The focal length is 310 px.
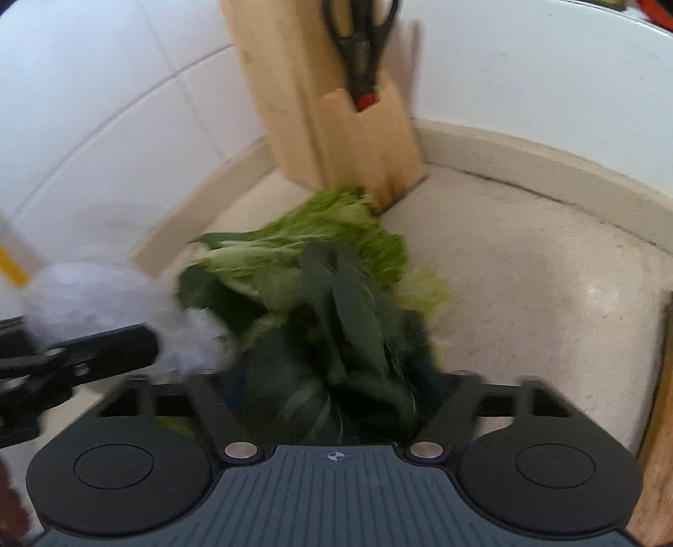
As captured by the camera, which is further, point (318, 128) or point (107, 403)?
point (318, 128)

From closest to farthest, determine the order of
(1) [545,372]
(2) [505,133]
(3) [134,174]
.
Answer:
(1) [545,372], (2) [505,133], (3) [134,174]

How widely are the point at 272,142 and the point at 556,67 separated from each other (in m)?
0.280

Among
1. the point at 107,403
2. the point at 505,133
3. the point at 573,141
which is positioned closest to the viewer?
the point at 107,403

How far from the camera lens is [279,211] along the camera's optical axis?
0.943 ft

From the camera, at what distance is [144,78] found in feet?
0.696

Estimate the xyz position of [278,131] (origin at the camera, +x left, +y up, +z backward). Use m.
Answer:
(0.060, 0.149, -0.282)

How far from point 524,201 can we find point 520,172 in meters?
0.038

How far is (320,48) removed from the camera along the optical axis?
6.28 inches

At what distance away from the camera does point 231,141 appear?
31.7 cm

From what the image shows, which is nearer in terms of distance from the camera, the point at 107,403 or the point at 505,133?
the point at 107,403

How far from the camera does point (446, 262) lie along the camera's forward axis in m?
0.193

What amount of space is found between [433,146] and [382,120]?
83 mm

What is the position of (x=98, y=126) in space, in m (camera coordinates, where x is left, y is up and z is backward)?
(0.226, 0.146, -0.202)

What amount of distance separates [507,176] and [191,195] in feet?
1.014

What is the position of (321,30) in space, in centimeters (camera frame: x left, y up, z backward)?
(1.1, 15.5, -14.7)

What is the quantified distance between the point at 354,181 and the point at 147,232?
22.1 centimetres

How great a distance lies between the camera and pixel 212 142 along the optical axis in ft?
0.989

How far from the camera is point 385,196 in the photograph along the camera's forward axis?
234 mm

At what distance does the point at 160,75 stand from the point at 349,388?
324mm

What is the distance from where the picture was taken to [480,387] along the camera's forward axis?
8.2 cm

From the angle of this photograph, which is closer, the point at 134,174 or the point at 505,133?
the point at 505,133

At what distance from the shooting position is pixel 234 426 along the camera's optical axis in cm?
6.3
